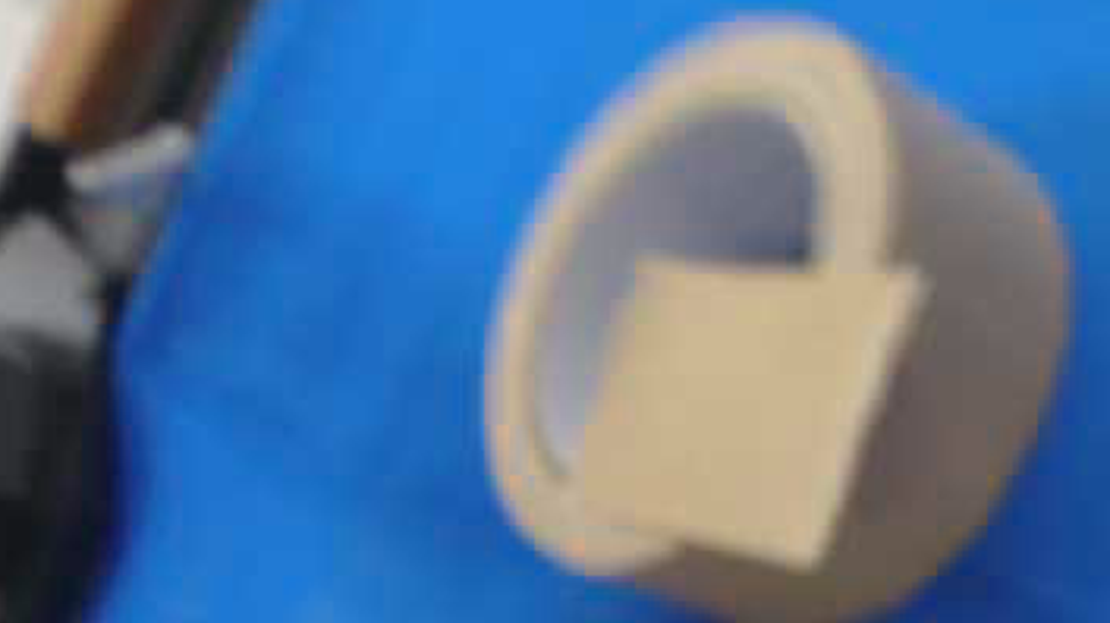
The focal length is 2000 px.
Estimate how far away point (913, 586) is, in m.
0.35
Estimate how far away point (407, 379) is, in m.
0.50
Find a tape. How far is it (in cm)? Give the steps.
Location: (781, 309)
Edges: (636, 584), (917, 92)
Size in the image = sqrt((917 - 636)**2 + (584 - 92)**2) = 567 px
Physical size ~ 9.3 cm
Depth = focal length * physical size / size in the image = 2000 * 9.3 / 567 = 32.8 cm
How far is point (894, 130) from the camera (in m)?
0.32
